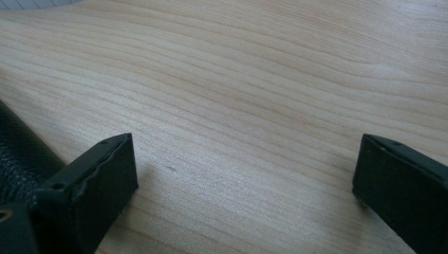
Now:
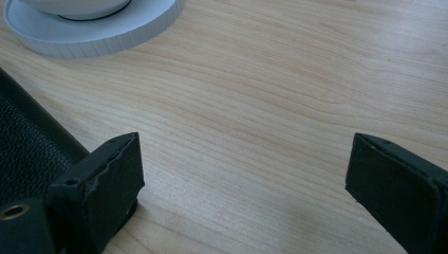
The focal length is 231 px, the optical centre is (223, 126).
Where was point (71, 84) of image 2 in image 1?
[18, 43]
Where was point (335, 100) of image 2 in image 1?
[366, 58]
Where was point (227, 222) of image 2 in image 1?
[228, 226]
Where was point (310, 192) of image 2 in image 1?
[338, 182]
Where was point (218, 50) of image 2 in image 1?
out of view
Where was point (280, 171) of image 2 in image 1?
[297, 155]
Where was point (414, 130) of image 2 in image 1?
out of view
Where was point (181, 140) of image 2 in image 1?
[164, 115]
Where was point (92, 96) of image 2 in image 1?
[46, 59]
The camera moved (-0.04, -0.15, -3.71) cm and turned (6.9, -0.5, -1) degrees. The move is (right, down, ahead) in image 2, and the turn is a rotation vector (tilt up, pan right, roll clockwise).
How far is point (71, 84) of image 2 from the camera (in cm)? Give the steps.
In image 1: (18, 43)
Lens distortion: small
Without the rotation = (18, 43) rotated by (-6.9, 0.5, 1) degrees = (30, 70)
Disparity in x = 30 - 71 = -41 px
Pixels from centre = 30 - 223 = -193 px
Depth = (focal length * move right - pixels from centre * move ahead) / disparity = (231 * (-0.04) - (-193) * (-3.71)) / (-41) = (-9.24 - 716.03) / (-41) = -725.27 / (-41) = 17.7 cm
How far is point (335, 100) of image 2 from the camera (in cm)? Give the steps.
In image 1: (366, 58)
Lens distortion: small
Without the rotation = (366, 58) rotated by (-6.9, 0.5, 1) degrees = (366, 89)
Disparity in x = 366 - 335 = 31 px
Pixels from centre = 366 - 223 = 143 px
Depth = (focal length * move right - pixels from centre * move ahead) / disparity = (231 * (-0.04) - 143 * (-3.71)) / 31 = (-9.24 - (-530.53)) / 31 = 521.29 / 31 = 16.8 cm
